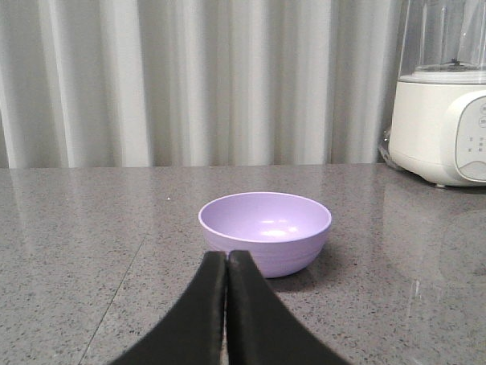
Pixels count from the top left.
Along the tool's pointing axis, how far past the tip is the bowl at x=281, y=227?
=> approx. 30.1 centimetres
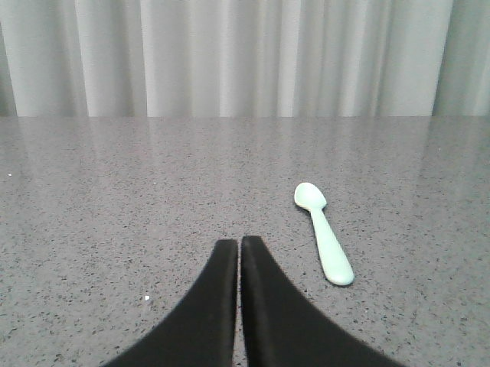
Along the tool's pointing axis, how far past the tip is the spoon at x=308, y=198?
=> approx. 25.6 centimetres
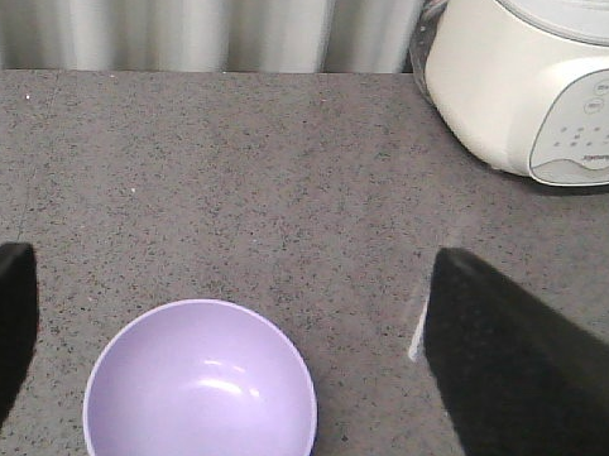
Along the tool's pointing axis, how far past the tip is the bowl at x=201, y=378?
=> approx. 22.9 centimetres
